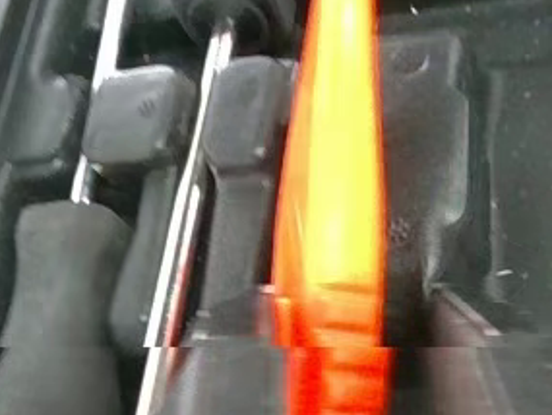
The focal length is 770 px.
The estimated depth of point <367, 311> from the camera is 8.0 cm.
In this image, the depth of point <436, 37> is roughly 11.7 cm.
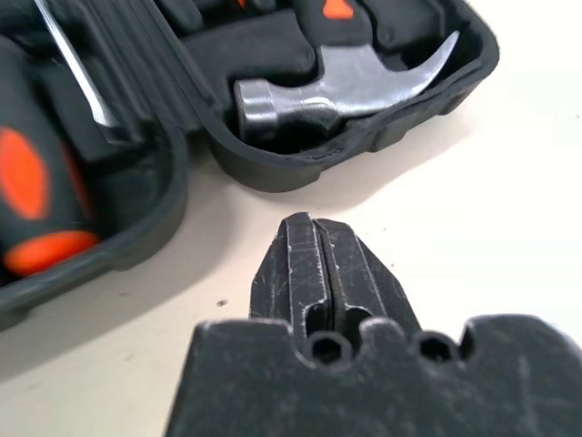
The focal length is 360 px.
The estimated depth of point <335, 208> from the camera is 15.3 cm.
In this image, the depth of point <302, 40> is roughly 15.7 cm.
